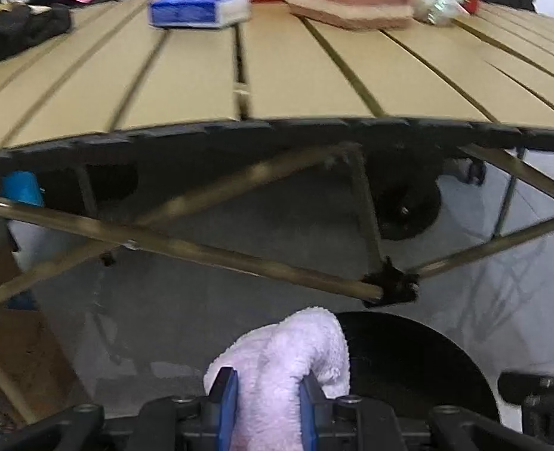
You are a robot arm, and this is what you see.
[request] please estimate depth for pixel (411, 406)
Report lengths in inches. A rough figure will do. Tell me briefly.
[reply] The camera sees pixel (411, 406) at a depth of 16 in.
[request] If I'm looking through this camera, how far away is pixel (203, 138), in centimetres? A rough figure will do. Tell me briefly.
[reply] Along the camera's viewing axis, pixel (203, 138) is 19 cm out.
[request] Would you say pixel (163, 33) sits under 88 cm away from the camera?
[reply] yep
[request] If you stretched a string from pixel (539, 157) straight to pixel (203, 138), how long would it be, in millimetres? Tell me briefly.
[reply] Pixel (539, 157) and pixel (203, 138) are 1399 mm apart.
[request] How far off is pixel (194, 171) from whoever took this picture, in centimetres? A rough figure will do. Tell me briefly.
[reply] Seen from the camera, pixel (194, 171) lies at a depth of 115 cm.
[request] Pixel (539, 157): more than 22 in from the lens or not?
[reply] yep
